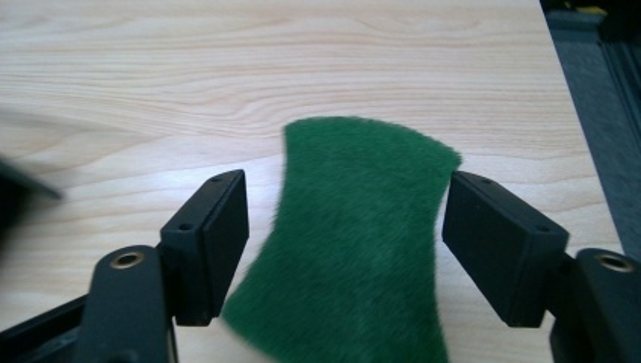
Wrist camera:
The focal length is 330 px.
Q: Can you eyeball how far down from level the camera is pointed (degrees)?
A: 63 degrees
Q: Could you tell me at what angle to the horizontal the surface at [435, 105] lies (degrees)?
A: 0 degrees
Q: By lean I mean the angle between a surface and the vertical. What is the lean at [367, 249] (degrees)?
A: 89 degrees
